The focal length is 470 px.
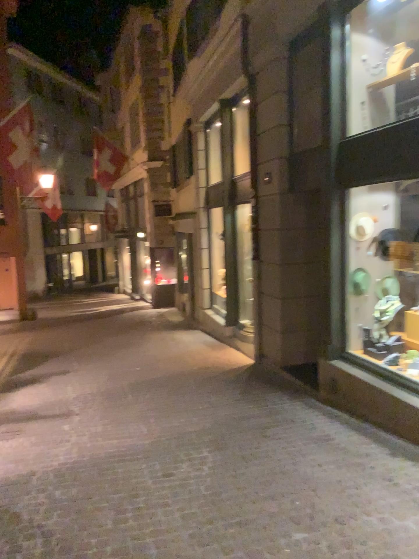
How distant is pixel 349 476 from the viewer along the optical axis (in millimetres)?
3359

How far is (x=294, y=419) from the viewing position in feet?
15.1

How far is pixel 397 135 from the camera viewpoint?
416 cm

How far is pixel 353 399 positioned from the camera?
4.69m

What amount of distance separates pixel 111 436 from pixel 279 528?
2.07m

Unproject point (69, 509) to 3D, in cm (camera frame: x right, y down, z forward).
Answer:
(-93, 158, 312)

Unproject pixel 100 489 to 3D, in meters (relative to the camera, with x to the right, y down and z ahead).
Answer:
(-0.79, 1.57, 3.38)

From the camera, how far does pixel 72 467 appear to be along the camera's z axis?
12.4 feet

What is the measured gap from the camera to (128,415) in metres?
4.93

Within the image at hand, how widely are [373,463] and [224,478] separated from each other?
114 cm

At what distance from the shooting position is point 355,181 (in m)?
4.68

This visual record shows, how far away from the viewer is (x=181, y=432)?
14.5 ft

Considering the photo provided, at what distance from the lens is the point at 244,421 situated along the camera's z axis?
15.1 feet

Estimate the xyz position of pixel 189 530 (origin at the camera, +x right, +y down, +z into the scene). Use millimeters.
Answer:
(-114, 1567, 2840)
